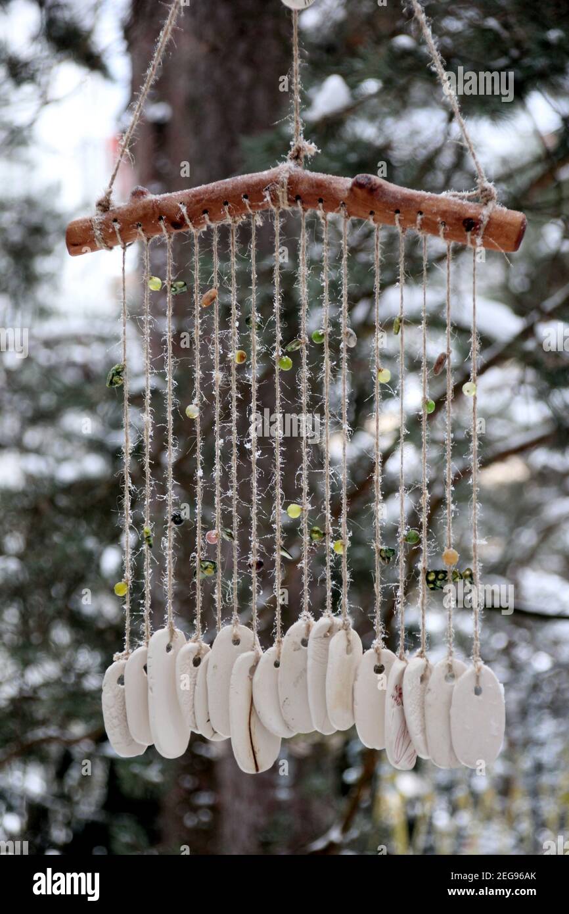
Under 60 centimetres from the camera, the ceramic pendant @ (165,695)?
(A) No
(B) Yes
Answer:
A
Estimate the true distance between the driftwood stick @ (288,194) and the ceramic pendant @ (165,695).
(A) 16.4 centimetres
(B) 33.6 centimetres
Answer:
B
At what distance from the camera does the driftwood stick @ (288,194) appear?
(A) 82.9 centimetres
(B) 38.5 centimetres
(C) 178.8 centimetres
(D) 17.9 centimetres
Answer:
A
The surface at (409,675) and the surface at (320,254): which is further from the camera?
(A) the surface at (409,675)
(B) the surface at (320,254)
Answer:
B
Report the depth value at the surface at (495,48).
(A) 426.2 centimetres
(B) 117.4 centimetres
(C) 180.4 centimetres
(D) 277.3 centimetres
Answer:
B
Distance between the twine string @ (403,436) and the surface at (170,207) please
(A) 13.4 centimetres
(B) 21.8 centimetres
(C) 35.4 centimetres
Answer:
B
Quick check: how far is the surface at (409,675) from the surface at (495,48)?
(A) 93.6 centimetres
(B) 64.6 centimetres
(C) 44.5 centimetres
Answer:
B
